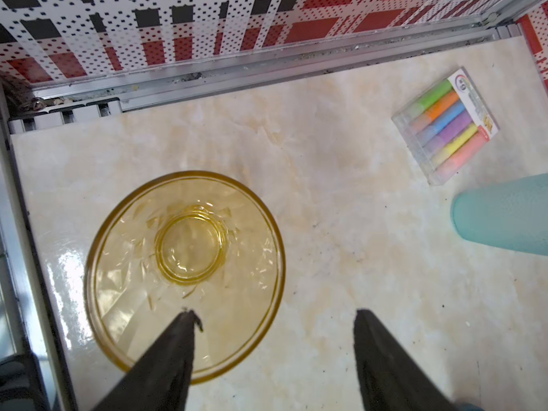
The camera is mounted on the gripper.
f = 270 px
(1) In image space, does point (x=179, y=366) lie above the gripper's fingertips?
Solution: no
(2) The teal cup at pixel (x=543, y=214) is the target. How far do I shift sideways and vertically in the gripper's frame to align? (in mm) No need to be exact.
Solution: right by 246 millimeters; down by 55 millimeters
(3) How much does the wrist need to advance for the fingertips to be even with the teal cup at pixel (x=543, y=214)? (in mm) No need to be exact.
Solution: 141 millimeters
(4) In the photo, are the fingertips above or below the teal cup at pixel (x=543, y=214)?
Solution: below
